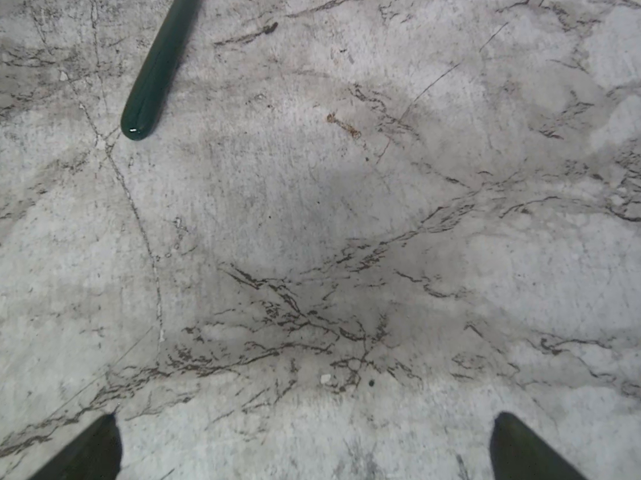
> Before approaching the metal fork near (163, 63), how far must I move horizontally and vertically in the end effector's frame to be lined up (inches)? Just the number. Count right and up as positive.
(-2.9, 2.7)
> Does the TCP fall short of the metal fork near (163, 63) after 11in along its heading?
no
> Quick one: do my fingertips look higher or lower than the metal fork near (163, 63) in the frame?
lower
